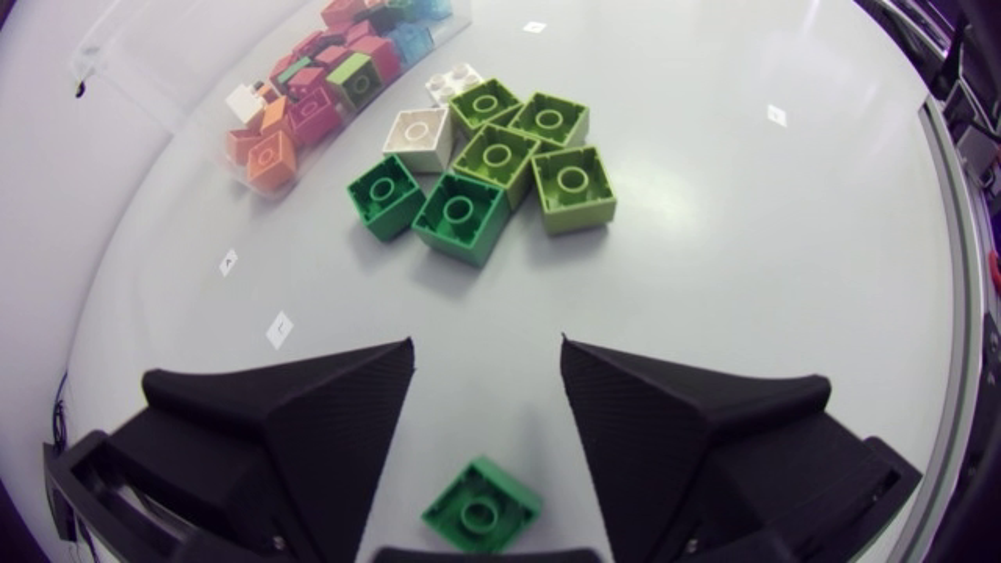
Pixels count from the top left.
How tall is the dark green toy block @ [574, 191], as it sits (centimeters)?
2.3 centimetres
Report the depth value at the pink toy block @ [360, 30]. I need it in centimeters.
18.7 centimetres
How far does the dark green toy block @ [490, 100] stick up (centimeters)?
2.4 centimetres
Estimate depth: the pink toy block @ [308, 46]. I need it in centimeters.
16.5 centimetres
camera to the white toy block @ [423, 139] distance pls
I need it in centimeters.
17.9 centimetres
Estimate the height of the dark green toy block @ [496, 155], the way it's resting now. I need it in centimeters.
2.2 centimetres
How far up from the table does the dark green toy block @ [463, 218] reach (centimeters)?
2.3 centimetres
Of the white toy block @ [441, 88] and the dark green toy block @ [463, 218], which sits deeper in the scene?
the white toy block
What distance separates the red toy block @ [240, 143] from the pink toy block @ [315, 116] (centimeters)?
5.5 centimetres
